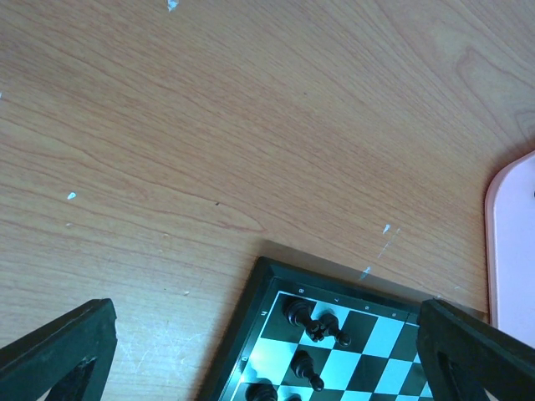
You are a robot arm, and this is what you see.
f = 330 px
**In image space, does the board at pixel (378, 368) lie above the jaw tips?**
no

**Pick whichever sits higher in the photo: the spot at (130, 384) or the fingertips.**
the fingertips

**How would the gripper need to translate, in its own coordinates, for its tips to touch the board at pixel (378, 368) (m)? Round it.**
0.09m to the right; 0.16m down; 0.11m forward

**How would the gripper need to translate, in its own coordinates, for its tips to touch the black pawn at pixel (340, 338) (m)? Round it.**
0.05m to the right; 0.10m down; 0.08m forward

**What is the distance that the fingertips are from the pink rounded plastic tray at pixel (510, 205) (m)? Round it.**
0.32m

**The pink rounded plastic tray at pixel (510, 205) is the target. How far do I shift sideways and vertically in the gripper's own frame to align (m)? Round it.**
0.23m to the right; 0.06m down

